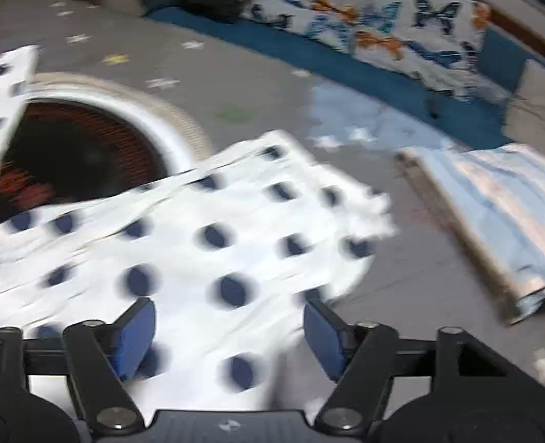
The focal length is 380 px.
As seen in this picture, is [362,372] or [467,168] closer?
[362,372]

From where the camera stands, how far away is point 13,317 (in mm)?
166

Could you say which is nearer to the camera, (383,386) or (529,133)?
(383,386)

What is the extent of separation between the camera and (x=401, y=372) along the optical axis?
86 mm

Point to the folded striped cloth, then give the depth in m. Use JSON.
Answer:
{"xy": [524, 207], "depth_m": 0.305}

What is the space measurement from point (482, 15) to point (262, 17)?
1022 mm

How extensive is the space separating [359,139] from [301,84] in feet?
0.35

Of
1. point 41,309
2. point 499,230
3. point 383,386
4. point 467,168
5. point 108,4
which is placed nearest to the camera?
point 383,386

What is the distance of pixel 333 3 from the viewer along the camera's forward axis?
5.036ft

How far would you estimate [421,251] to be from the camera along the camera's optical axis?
296 millimetres

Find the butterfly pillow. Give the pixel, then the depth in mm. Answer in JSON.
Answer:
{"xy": [374, 10], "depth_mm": 1519}

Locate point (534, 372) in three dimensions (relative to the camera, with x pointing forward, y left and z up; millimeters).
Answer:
(243, -218, -122)

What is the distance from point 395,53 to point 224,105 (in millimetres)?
1455

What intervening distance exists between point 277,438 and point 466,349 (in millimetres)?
55

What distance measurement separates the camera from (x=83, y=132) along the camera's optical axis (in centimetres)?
28.3

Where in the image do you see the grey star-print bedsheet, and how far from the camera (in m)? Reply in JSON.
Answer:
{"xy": [146, 51], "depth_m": 0.401}

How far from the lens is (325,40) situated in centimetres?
150.0

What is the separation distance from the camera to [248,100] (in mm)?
375

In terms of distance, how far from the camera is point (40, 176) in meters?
0.24

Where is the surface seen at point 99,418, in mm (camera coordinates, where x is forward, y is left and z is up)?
(54, 28, -33)
